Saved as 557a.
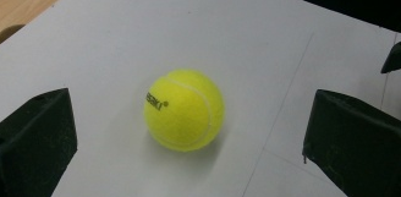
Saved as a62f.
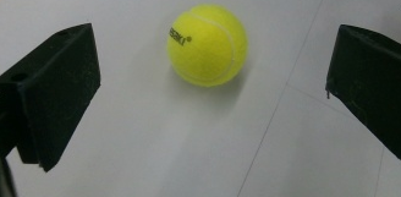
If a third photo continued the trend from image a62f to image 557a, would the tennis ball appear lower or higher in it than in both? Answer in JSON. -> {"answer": "lower"}
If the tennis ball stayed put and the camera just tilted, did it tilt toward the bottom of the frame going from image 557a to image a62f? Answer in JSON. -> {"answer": "yes"}
